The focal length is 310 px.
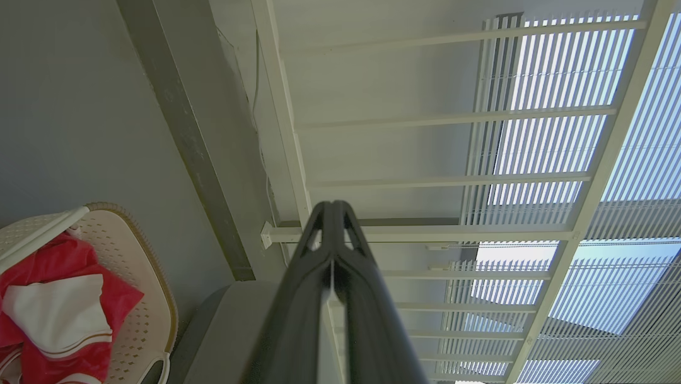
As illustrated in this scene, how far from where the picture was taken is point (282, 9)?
2.661 ft

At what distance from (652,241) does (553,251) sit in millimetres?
380

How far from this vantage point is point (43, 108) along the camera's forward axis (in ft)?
1.329

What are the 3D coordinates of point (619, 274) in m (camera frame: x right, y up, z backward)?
(1.056, -0.312, -1.170)

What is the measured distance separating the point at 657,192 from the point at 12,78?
1668mm

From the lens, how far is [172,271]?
0.677m

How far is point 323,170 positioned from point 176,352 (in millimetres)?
724

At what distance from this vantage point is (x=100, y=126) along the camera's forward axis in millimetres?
504

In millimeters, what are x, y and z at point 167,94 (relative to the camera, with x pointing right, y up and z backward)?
(-376, 213, -636)

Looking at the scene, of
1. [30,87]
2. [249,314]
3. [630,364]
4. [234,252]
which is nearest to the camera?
[30,87]

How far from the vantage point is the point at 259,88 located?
938 mm

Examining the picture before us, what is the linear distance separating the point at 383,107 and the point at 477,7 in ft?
1.192

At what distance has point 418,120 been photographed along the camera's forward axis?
77.7 centimetres

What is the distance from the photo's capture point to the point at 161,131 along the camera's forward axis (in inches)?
25.92

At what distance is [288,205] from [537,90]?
2.796 ft

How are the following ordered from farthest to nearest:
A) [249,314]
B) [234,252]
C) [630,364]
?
[630,364], [234,252], [249,314]

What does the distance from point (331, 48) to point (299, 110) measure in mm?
353

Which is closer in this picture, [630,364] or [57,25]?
[57,25]

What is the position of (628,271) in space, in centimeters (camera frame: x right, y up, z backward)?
(108.7, -30.1, -116.3)

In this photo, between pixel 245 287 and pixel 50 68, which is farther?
pixel 245 287

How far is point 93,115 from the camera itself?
49.0cm

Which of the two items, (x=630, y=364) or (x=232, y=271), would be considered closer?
(x=232, y=271)

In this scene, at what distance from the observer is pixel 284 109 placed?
777mm
